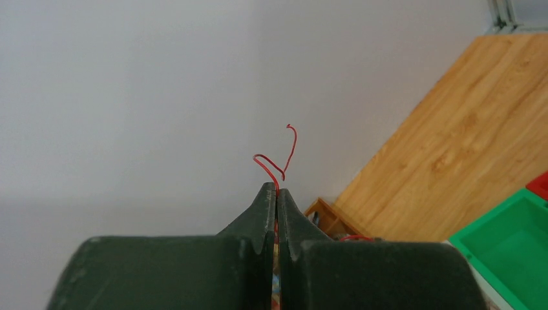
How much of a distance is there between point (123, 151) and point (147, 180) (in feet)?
0.212

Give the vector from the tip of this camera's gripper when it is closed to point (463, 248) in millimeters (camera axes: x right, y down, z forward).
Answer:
(251, 104, 225)

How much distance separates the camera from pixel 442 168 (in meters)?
0.547

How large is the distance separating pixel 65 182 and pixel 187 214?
20.3cm

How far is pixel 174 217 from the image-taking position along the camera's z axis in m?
0.533

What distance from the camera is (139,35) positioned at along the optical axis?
0.409 meters

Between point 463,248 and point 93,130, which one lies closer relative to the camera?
point 463,248

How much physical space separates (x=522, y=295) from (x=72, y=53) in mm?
695

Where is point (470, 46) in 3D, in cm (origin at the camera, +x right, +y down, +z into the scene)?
(48.0, -28.0, 69.0)

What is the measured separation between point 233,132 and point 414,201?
14.88 inches

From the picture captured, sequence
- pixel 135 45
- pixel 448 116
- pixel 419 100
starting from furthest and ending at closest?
pixel 419 100
pixel 448 116
pixel 135 45

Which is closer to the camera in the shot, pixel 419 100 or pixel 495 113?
pixel 495 113

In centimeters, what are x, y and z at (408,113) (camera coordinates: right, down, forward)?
(32.2, -10.9, 69.0)

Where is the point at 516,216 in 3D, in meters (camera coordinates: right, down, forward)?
(0.332, 0.082, 0.385)

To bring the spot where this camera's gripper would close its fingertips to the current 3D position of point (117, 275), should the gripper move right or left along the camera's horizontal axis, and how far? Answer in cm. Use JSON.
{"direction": "left", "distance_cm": 1.8}

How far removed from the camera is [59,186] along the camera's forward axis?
0.435 meters

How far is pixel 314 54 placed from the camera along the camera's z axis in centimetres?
53.6

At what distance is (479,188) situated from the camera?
0.482m

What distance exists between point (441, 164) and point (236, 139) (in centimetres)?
41.1

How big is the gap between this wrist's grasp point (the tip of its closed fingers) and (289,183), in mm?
470

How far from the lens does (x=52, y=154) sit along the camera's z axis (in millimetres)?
417

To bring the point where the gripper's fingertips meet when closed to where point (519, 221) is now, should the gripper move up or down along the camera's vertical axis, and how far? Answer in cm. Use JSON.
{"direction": "down", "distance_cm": 7.3}

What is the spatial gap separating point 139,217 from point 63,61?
27.7cm

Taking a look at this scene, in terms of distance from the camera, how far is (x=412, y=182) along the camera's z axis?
574 mm

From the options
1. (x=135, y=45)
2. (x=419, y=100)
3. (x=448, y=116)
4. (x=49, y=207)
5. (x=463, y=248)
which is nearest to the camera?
(x=463, y=248)

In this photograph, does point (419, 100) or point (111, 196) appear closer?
point (111, 196)

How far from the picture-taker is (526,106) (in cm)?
51.2
